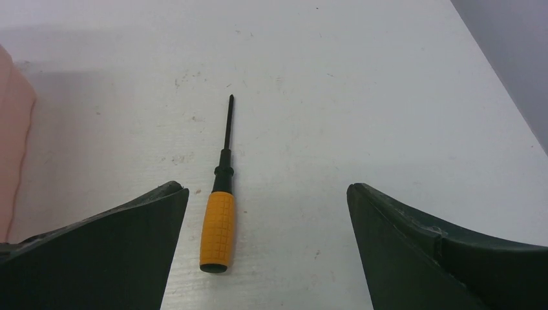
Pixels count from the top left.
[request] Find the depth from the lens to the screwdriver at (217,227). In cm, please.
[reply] roughly 19.2 cm
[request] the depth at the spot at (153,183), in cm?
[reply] roughly 23.0 cm
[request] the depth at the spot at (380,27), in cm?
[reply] roughly 33.0 cm
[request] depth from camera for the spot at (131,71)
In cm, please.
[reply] roughly 29.0 cm
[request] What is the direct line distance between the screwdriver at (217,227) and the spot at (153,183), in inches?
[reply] roughly 3.0 in
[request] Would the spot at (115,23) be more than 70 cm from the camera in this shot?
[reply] no
